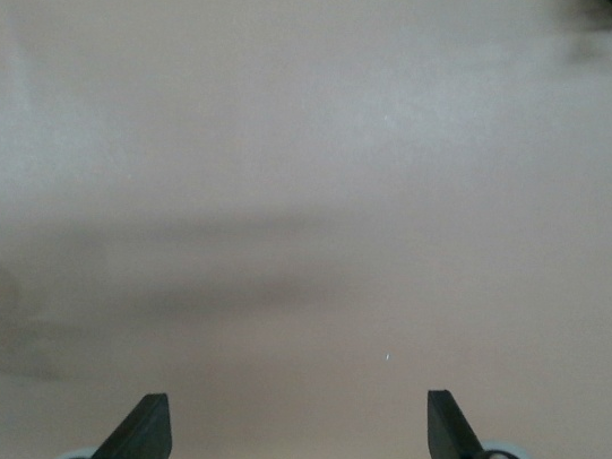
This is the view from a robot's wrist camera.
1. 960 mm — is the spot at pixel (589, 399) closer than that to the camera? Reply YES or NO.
YES
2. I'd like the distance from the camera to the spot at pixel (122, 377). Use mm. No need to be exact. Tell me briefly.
About 660 mm.
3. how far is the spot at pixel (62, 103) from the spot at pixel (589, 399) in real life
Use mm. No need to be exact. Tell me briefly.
Best guess: 845 mm.
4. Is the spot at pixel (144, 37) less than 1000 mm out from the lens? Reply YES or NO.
YES
